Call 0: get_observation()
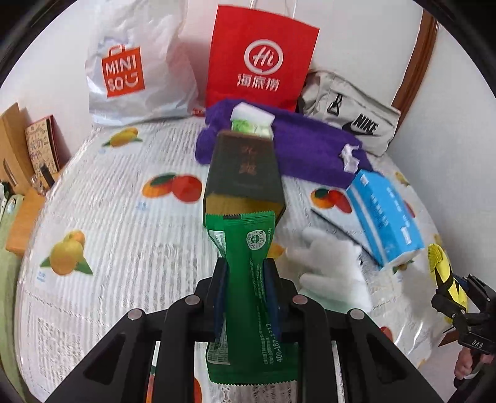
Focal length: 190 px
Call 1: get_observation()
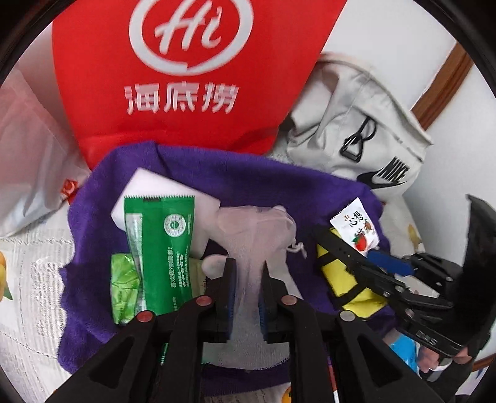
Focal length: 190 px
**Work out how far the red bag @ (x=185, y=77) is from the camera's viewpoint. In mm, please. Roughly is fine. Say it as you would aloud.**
one hundred thirteen millimetres

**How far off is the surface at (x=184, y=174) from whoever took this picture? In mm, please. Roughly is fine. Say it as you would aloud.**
one hundred eighty-two millimetres

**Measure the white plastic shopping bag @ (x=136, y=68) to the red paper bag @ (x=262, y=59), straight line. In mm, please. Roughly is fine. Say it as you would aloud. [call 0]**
two hundred fifty-six millimetres

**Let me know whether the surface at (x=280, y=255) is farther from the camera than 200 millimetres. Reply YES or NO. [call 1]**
NO

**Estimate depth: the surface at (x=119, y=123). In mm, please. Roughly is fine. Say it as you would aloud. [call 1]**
one hundred thirty millimetres

